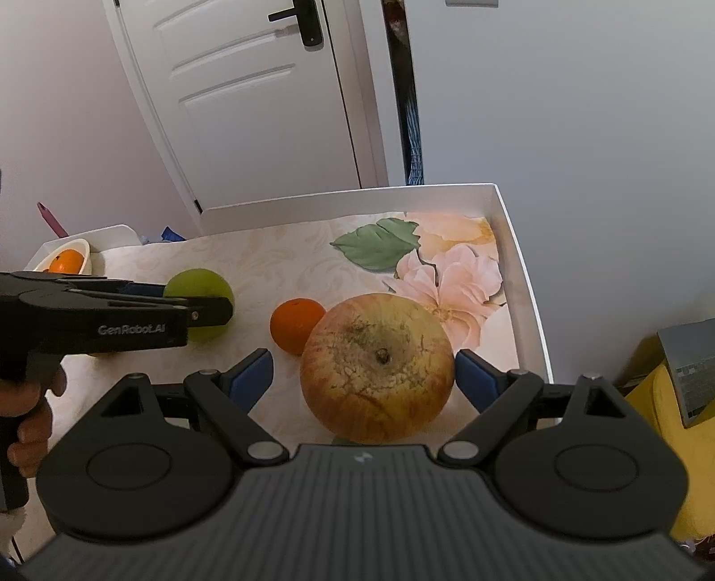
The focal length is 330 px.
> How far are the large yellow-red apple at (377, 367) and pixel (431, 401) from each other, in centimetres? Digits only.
2.7
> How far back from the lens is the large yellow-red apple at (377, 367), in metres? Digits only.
0.130
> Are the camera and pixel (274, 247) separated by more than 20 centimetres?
Yes
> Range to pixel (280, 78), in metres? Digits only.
0.947
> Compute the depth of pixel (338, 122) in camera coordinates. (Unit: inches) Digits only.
41.5
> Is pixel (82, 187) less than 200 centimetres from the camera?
Yes
